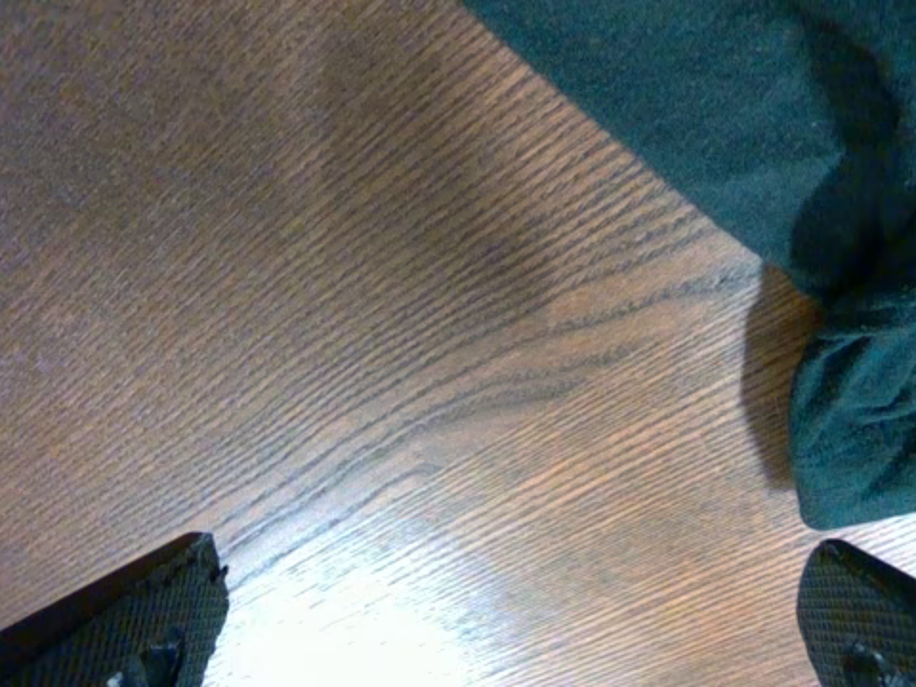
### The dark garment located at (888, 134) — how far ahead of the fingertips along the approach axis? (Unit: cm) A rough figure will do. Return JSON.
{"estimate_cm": 5}

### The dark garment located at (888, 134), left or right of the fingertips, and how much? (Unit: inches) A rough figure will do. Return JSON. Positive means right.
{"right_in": 3}

